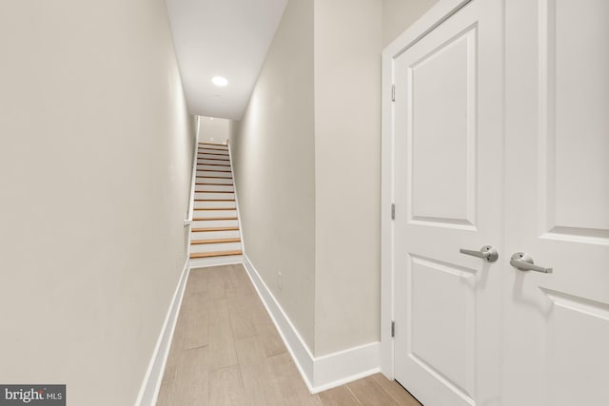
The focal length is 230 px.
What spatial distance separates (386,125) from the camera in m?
1.37

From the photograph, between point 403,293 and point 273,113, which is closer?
point 403,293

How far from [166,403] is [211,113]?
13.6 feet

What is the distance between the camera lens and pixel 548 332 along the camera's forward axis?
2.51ft

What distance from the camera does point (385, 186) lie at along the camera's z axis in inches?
54.6

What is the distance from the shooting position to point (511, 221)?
86cm

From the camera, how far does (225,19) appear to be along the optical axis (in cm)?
184

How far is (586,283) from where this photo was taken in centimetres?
69

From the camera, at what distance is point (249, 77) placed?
110 inches

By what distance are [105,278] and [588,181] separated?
1.53 metres

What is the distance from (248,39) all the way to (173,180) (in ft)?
4.86

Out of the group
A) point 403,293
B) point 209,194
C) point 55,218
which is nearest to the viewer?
point 55,218

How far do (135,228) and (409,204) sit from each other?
4.50 ft

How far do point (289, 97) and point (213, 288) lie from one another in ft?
7.42

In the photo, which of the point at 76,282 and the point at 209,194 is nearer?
the point at 76,282

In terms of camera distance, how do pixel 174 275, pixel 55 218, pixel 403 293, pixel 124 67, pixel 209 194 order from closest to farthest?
pixel 55 218, pixel 124 67, pixel 403 293, pixel 174 275, pixel 209 194

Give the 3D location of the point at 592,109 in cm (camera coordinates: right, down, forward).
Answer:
(85, -27, 68)

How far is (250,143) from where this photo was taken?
3.33m

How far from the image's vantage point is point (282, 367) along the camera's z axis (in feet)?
4.72

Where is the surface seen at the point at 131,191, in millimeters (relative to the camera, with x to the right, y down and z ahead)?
(-762, -50, 1018)

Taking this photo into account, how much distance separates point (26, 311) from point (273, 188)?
5.78 ft

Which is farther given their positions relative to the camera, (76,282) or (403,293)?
(403,293)

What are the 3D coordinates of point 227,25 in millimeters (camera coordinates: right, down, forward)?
(-634, -1473, 1908)
